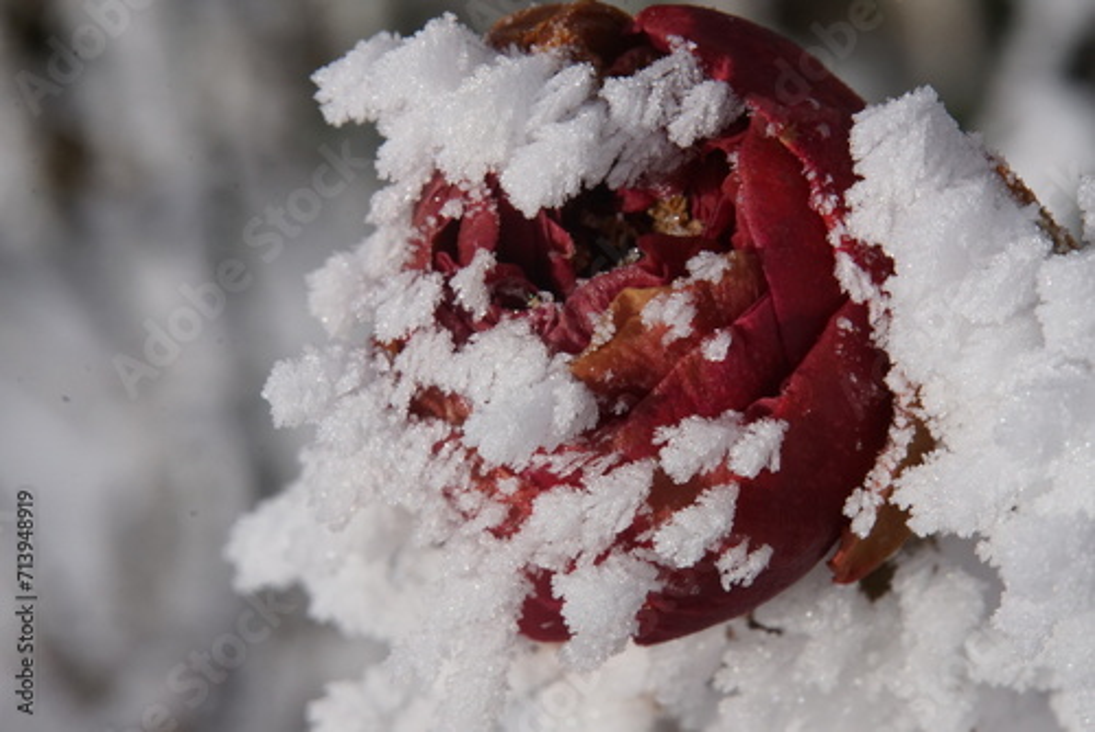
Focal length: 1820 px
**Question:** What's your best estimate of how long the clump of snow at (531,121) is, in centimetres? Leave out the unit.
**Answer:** 3.0

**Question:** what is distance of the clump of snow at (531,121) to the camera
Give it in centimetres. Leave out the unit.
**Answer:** 13.0

